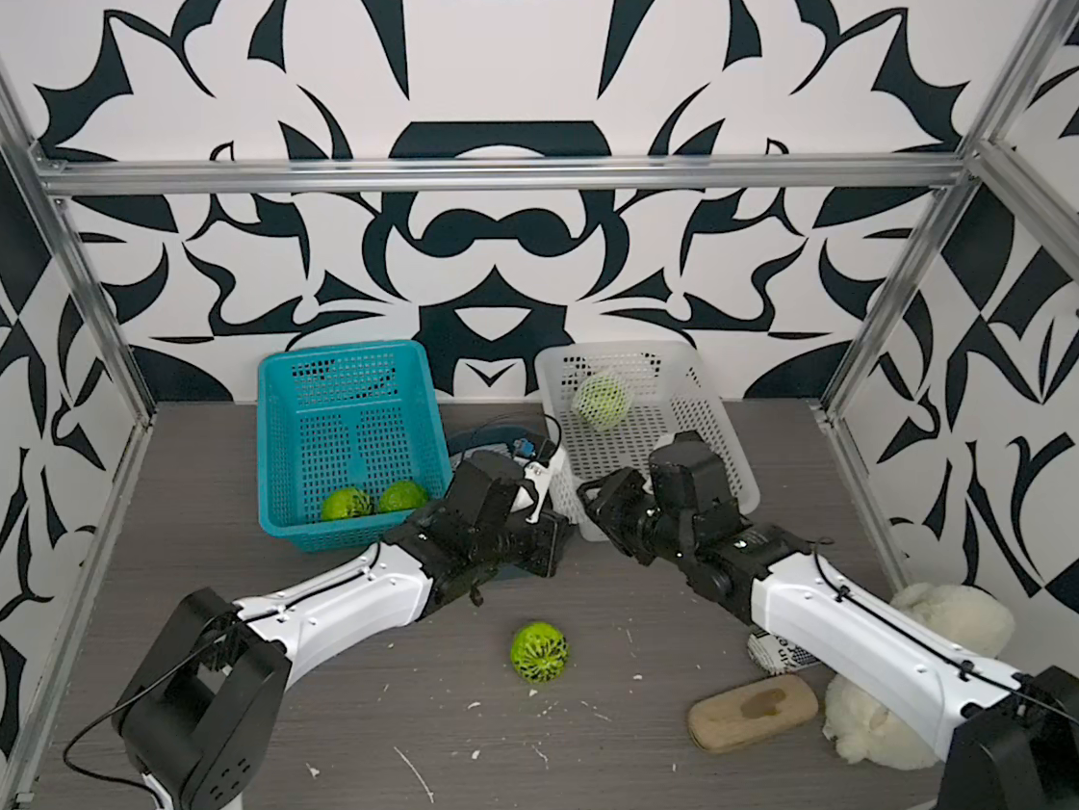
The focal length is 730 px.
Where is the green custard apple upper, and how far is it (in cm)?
(539, 654), 88.0 cm
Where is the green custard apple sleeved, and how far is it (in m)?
(602, 403), 1.131 m
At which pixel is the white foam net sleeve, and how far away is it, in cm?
(602, 400), 112.8 cm
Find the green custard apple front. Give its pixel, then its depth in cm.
(344, 504), 101.2 cm
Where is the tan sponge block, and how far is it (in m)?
(719, 719), 0.861 m
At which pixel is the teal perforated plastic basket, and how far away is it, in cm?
(332, 418), 120.1 cm
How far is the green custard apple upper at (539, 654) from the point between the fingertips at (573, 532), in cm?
15.4
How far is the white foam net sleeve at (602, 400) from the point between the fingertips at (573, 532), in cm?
32.9
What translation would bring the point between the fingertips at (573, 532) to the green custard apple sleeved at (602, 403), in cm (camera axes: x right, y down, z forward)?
8.5, -18.1, 26.2
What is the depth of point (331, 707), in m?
0.909
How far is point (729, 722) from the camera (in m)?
0.856
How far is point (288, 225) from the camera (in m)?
1.013
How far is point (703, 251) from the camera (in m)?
1.055
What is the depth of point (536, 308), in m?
1.140
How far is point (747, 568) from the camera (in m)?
0.599
